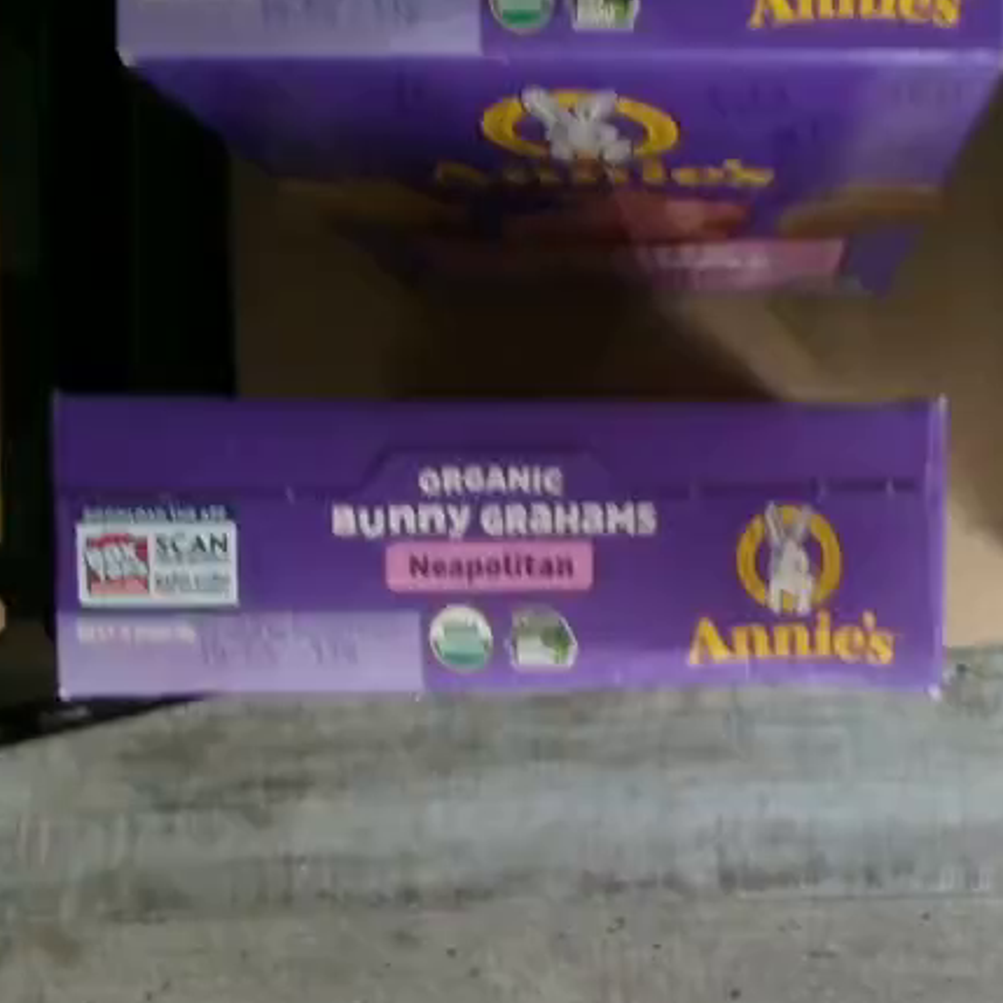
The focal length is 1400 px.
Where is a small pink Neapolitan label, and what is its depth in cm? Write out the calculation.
Pixel: (492, 566)
Edge pixels: (384, 568), (592, 565)
Size in the image = √((592 - 384)² + (568 - 565)²) = 208 px
True size ≈ 3.2 cm
Distance from the camera = focal length × true size / size in the image = 1400 × 3.2 / 208 = 21.5 cm
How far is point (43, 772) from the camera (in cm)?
50.2
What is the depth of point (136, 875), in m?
0.50
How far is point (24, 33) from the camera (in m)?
0.37
